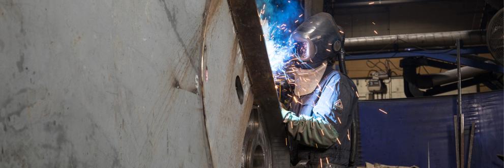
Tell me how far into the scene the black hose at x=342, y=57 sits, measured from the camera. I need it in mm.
4555 mm.
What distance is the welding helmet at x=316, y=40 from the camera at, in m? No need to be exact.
4.30 m.
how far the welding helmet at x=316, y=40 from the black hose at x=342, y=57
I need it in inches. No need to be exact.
13 in.
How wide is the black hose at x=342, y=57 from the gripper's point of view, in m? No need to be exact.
0.04 m.
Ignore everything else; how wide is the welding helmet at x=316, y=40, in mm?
278 mm.
